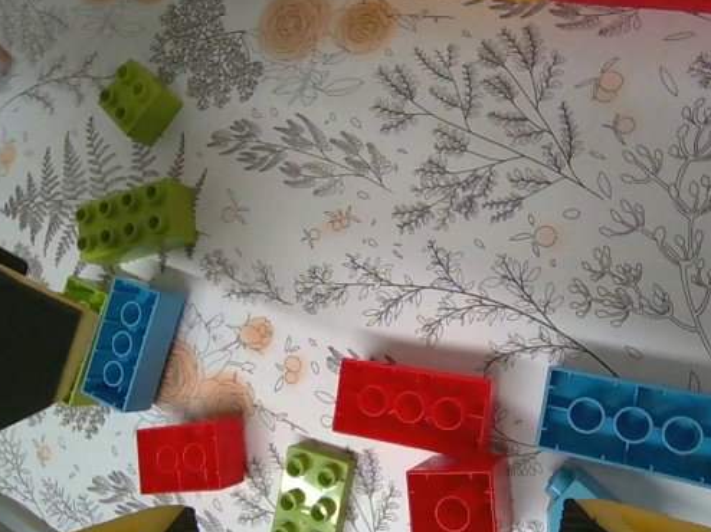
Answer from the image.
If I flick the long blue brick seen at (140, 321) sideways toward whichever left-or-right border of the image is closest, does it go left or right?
left
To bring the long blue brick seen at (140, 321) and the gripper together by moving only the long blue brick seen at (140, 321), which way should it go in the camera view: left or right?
right
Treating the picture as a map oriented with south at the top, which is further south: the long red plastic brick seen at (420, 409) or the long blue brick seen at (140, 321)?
the long blue brick
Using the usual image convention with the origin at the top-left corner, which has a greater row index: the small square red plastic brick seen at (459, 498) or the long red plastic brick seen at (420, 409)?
the small square red plastic brick
